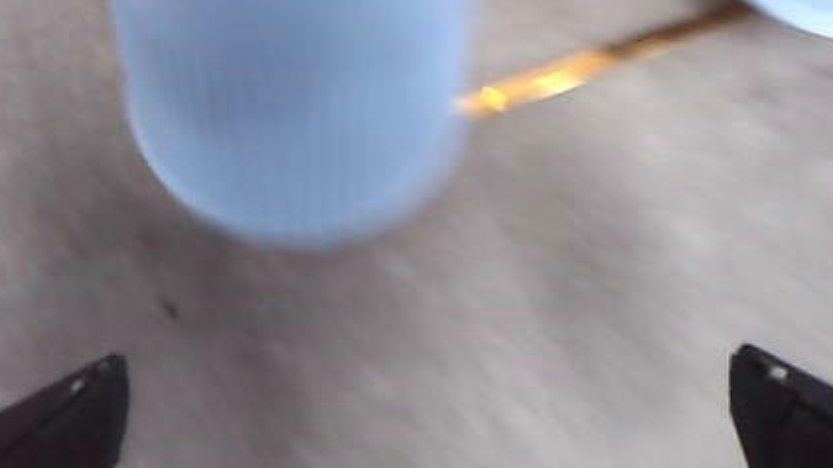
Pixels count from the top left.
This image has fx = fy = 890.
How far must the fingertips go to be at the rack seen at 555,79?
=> Around 0.169m, I'd say.
